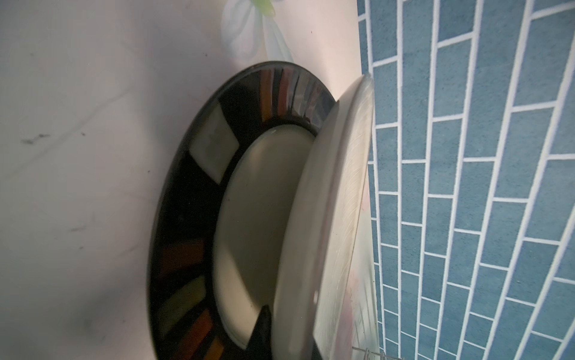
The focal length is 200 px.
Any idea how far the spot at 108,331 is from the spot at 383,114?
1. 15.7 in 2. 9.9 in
1
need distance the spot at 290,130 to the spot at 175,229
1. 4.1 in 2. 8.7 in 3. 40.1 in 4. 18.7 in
1
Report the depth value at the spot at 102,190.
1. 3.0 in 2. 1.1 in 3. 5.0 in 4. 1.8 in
1
